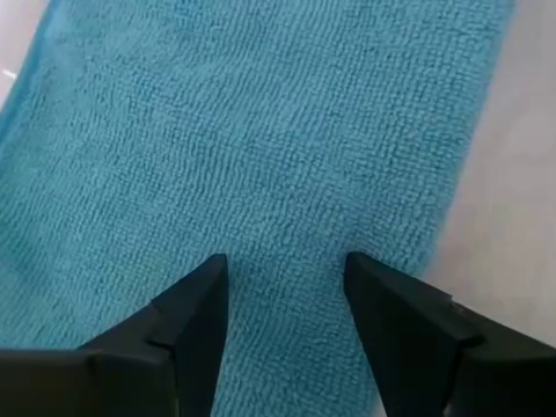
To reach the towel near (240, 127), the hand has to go left.
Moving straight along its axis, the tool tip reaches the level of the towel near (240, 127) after 0.03 metres.
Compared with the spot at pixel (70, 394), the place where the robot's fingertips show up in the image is higher.
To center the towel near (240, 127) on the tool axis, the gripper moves 0.01 metres to the left and 0.04 metres up.
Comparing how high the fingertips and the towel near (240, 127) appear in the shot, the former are lower.
